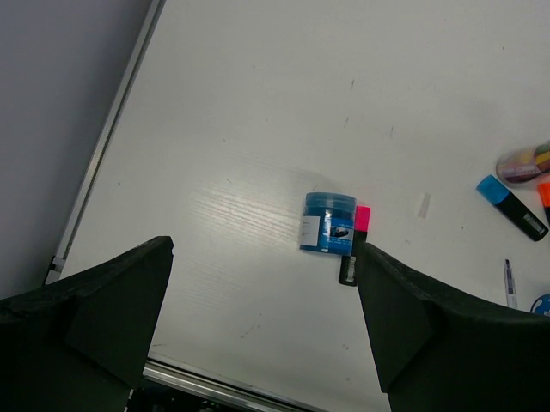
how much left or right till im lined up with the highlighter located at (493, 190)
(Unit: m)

Looks like 0.295 m right.

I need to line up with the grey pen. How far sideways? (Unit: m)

That's 0.316 m right.

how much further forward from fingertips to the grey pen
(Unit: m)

0.131 m from the fingertips.

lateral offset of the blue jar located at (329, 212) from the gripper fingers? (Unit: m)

Looks like 0.068 m right.

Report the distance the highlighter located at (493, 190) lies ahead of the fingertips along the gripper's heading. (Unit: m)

About 0.221 m.

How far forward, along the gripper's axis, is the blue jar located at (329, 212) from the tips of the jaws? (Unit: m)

About 0.166 m, forward only.

